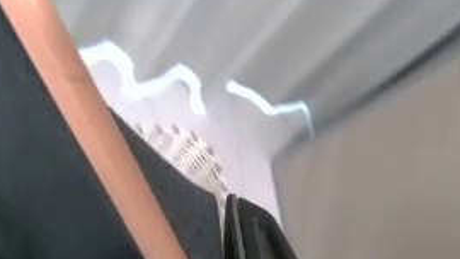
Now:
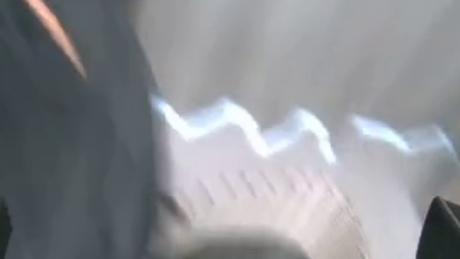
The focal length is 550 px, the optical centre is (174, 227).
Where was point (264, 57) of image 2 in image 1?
[148, 0]
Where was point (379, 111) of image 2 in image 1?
[250, 80]
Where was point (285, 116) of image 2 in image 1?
[165, 70]
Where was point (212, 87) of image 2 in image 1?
[94, 25]
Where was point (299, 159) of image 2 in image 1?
[169, 106]
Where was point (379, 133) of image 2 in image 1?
[246, 94]
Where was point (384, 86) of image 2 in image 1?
[257, 48]
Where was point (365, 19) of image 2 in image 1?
out of view
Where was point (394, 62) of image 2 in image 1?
[270, 27]
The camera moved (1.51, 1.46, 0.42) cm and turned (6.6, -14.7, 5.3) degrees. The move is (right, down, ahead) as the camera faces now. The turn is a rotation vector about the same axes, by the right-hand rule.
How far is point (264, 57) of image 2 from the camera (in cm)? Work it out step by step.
Same point in image 1: (148, 0)
Lens distortion: small
Without the rotation = (148, 0) rotated by (-6.6, 14.7, -5.3) degrees = (271, 65)
Disparity in y = 65 - 57 = 8 px, too small to triangulate
Estimated depth ≈ 121.4 cm
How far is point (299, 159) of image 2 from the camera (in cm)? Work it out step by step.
Same point in image 1: (169, 106)
Lens distortion: small
Without the rotation = (169, 106) rotated by (-6.6, 14.7, -5.3) degrees = (303, 163)
Disparity in x = 303 - 299 = 4 px, too small to triangulate
Estimated depth ≈ 138.6 cm
